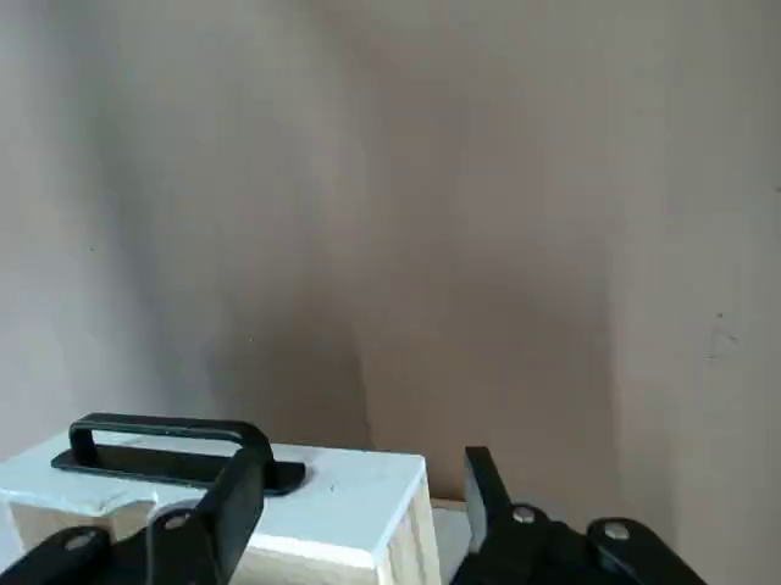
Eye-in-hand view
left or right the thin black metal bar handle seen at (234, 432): left
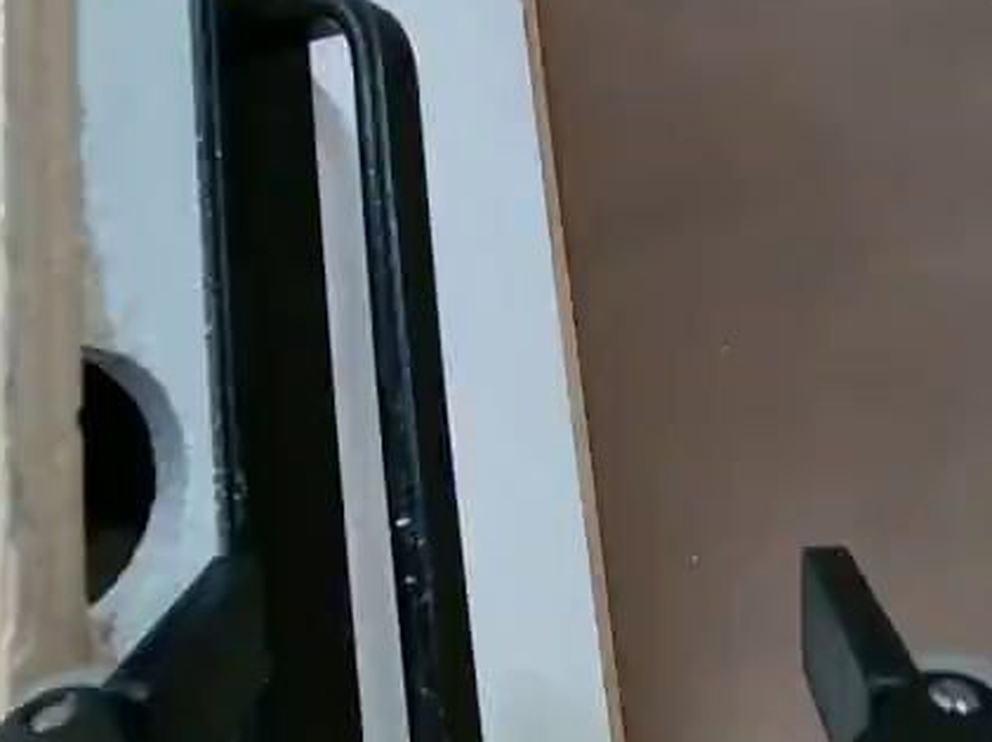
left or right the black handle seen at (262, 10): left
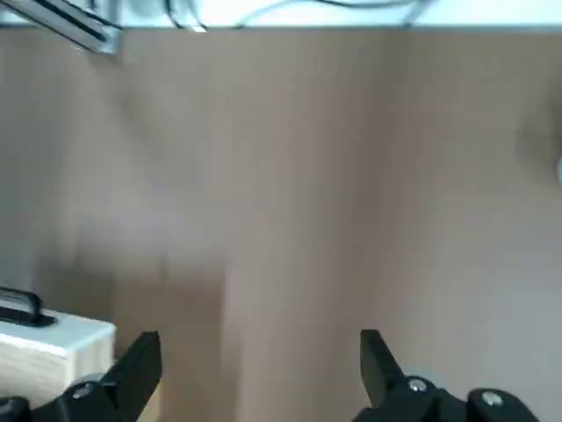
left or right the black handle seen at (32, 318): left
